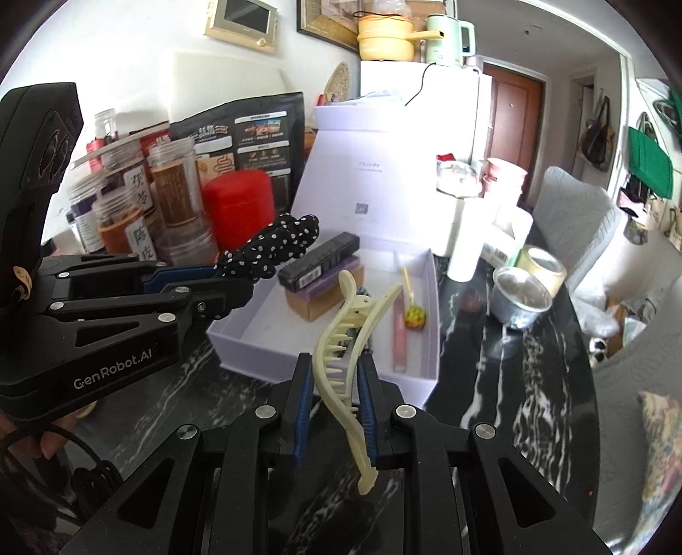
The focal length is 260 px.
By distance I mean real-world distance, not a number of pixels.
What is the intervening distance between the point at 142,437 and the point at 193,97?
551 millimetres

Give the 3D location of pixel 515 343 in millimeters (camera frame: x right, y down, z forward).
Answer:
(241, 69, 287)

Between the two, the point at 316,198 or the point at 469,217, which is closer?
the point at 469,217

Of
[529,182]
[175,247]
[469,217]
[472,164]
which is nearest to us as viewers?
[175,247]

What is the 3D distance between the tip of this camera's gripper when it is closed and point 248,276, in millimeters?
73

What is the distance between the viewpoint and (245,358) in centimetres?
24.5

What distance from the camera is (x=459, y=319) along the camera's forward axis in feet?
1.064

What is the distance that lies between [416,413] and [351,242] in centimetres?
26.6

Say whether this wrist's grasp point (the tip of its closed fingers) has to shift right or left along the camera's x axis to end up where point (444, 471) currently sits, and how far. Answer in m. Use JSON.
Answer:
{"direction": "right", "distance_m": 0.026}

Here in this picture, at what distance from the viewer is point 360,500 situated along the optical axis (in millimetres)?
166

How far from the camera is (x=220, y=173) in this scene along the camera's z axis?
37.6cm

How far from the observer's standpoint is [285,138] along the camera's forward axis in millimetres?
369

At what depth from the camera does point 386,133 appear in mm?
407

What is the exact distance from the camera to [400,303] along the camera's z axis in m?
0.327

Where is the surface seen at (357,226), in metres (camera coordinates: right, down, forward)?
(0.032, -0.095, 0.375)

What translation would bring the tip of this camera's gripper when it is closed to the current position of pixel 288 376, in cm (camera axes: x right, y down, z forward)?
(-4.6, 4.5, 11.3)

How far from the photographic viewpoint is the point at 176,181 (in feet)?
0.785

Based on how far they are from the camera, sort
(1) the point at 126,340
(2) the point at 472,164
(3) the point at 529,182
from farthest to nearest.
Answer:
(3) the point at 529,182
(2) the point at 472,164
(1) the point at 126,340

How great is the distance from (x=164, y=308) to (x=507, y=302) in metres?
0.349

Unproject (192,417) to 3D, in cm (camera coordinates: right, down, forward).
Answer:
(-14.6, 12.9, 21.9)

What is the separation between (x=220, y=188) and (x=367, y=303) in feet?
0.912

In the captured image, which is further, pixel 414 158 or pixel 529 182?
pixel 529 182

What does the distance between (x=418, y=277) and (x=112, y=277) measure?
0.375 m

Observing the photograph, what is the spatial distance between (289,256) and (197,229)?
19.5cm

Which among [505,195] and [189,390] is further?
[505,195]

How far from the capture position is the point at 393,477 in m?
0.181

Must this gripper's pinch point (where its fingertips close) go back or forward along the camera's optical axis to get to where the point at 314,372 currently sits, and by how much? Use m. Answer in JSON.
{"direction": "back", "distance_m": 0.022}
